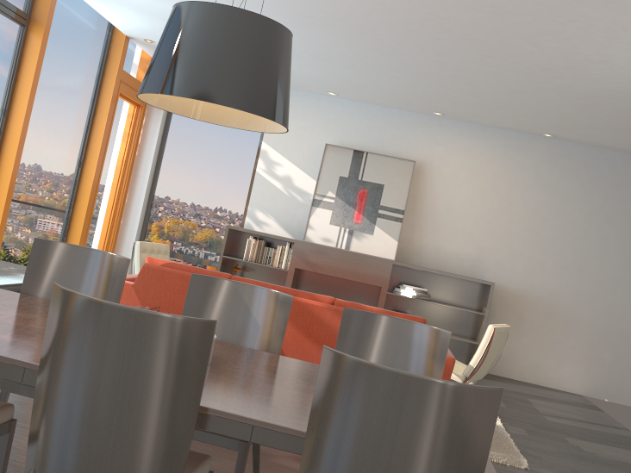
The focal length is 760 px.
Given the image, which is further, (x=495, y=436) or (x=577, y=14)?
(x=495, y=436)

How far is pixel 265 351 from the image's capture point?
3.31m

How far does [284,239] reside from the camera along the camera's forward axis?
9601 mm

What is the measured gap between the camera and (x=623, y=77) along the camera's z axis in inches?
261

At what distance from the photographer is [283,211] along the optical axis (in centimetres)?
1030

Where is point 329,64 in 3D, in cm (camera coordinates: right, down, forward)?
(16, -190, 839)

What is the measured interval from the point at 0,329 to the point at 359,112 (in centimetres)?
809

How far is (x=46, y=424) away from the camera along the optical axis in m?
2.06

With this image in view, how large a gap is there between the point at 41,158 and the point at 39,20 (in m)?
1.57

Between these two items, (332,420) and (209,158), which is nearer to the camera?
(332,420)

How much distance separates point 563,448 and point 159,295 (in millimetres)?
3468

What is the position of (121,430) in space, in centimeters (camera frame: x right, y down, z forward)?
(-50, 50, 199)

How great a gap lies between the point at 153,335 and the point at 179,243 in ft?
28.4

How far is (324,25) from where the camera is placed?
6.90 meters

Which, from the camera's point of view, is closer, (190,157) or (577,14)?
(577,14)

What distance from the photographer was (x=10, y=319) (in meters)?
2.78

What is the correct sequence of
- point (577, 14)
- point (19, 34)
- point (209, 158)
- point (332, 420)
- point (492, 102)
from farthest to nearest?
point (209, 158)
point (492, 102)
point (19, 34)
point (577, 14)
point (332, 420)

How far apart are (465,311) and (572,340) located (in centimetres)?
140

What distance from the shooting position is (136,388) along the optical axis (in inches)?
77.9

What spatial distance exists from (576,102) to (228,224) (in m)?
4.78

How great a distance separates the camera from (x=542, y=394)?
30.2ft

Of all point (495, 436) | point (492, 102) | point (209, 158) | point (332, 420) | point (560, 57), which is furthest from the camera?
point (209, 158)

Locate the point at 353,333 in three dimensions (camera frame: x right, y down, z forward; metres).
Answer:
(0.17, 0.43, 3.40)
